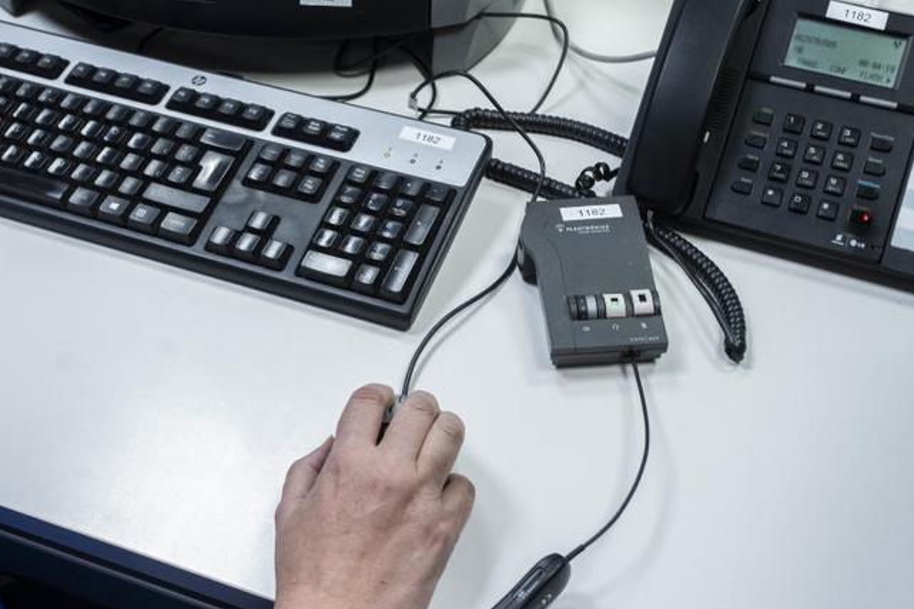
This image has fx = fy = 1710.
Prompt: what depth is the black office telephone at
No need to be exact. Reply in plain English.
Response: The black office telephone lies at roughly 1154 millimeters from the camera.

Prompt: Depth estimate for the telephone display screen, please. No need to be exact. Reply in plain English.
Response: Measured from the camera, the telephone display screen is 1166 millimeters away.

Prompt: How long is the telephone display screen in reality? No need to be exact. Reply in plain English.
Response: Measured end to end, the telephone display screen is approximately 77 millimeters.

